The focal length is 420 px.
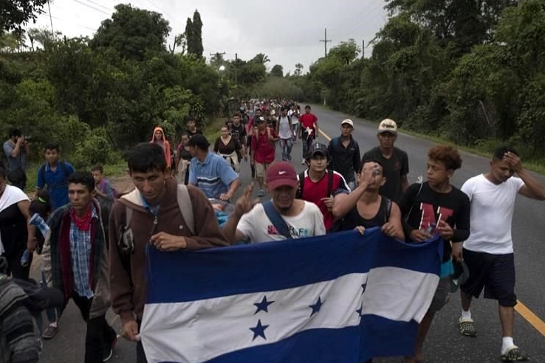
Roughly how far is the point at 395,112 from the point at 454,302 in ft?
98.0

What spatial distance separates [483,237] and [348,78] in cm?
4507

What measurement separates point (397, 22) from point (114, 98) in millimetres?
19897

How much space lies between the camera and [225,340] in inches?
109

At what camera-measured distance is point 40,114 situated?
42.6 ft

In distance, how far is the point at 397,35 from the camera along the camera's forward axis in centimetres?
2900

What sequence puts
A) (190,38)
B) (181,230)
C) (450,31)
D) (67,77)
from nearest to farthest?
(181,230) → (67,77) → (450,31) → (190,38)

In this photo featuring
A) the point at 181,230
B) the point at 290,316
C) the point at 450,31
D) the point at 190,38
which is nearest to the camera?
the point at 181,230

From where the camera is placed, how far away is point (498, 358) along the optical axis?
12.1 feet

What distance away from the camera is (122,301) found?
2.57 m

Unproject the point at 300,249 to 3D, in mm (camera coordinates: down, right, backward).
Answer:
(452, 183, -2869)

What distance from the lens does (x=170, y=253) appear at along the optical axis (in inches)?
99.7

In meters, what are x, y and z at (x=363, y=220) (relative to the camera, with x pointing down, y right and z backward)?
(0.30, 0.69, -3.26)

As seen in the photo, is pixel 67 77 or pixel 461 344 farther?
pixel 67 77

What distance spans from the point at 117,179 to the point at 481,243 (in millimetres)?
10802

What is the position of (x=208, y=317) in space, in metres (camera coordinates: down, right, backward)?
(0.87, -0.41, -2.73)

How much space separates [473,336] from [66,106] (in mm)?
17263

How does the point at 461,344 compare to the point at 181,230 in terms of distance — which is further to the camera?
the point at 461,344

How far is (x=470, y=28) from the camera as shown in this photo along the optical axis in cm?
2717

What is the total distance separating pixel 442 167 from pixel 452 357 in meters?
1.68

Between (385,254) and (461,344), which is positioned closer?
(385,254)

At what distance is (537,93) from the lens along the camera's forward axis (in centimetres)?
1510

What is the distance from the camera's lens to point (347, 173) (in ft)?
21.9
